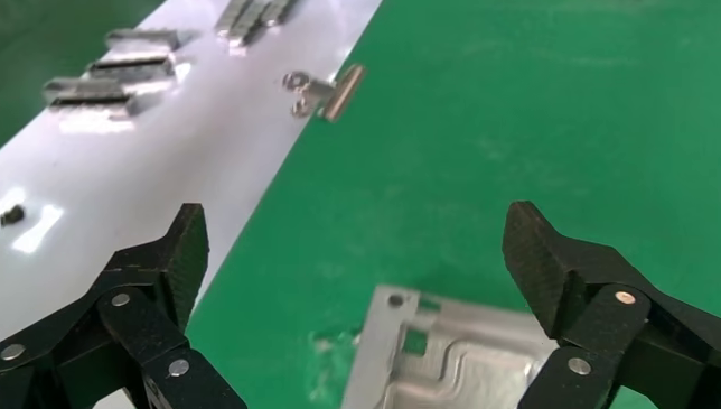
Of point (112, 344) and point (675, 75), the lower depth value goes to point (112, 344).
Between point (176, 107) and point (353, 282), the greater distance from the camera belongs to point (176, 107).
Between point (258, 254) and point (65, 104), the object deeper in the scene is point (65, 104).
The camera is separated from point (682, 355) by 4.0 inches.
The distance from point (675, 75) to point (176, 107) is 19.6 inches.
